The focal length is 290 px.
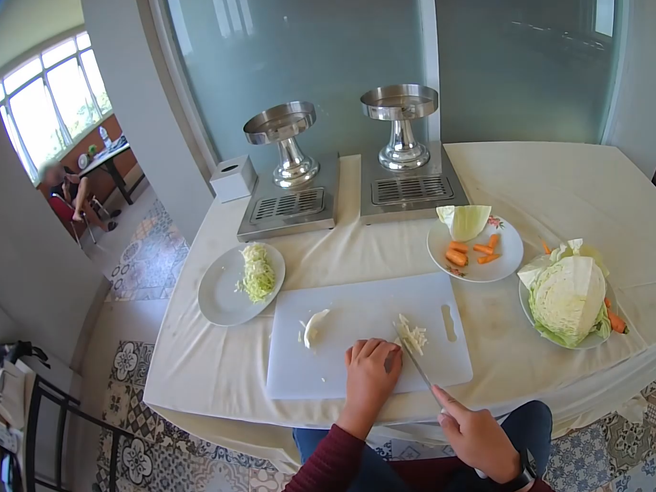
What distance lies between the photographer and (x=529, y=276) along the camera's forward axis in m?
0.441

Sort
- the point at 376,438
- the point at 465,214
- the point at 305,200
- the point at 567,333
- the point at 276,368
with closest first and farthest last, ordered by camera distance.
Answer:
1. the point at 567,333
2. the point at 276,368
3. the point at 465,214
4. the point at 305,200
5. the point at 376,438

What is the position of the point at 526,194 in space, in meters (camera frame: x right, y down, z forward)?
(0.513, -0.143, 0.635)

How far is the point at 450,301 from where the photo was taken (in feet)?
1.628

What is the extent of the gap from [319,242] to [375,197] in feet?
0.567

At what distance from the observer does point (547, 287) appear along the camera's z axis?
15.11 inches

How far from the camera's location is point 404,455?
87.0cm

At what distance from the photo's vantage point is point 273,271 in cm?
63.6

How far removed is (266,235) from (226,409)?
42.7 cm

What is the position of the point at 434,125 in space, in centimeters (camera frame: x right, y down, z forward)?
(37.1, -44.6, 95.3)

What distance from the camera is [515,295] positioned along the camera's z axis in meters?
0.478

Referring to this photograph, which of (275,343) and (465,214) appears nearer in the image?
(275,343)

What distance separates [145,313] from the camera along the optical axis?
1714mm

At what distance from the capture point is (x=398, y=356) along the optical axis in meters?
0.440

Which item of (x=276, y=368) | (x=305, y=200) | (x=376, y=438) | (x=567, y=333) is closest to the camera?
(x=567, y=333)

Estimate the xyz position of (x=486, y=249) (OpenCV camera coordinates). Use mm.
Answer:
(323, 5, 540)

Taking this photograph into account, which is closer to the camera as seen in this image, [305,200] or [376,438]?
[305,200]

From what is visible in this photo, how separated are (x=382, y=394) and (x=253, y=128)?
73.8 cm

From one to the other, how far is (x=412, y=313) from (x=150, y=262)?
92.63 inches

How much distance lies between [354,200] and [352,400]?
1.655ft

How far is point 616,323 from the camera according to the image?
12.29 inches

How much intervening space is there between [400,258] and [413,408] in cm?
30.9
